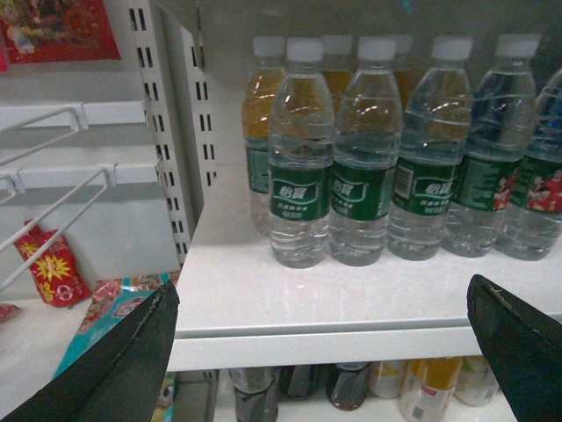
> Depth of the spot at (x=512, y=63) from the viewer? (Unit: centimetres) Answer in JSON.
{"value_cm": 31.4}
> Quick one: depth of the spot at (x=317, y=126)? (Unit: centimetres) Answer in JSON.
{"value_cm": 31.5}
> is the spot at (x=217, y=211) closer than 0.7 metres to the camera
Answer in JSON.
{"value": true}
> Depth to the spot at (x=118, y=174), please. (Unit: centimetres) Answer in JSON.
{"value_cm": 56.3}
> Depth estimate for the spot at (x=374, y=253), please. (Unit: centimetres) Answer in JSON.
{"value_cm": 38.4}
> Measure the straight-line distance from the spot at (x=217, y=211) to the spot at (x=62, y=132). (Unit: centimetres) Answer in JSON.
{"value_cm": 27.3}
